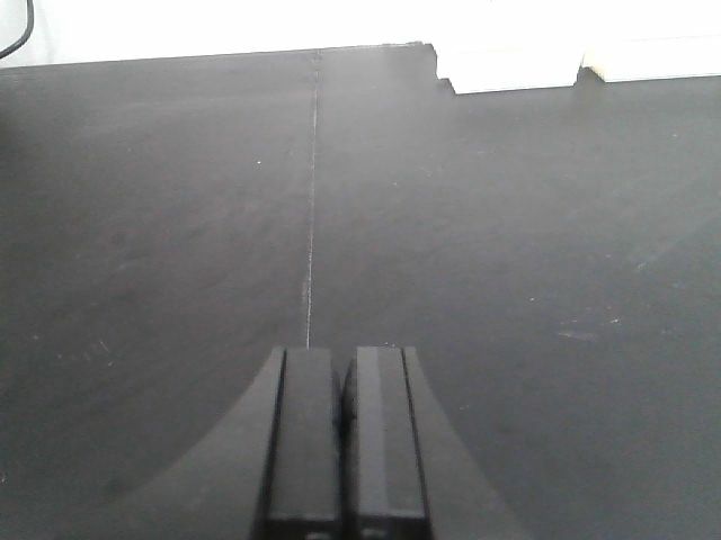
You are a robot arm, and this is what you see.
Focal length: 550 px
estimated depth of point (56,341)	0.32 metres.
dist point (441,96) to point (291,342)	0.38 metres.
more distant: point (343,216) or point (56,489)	Point (343,216).
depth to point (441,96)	0.60 metres.
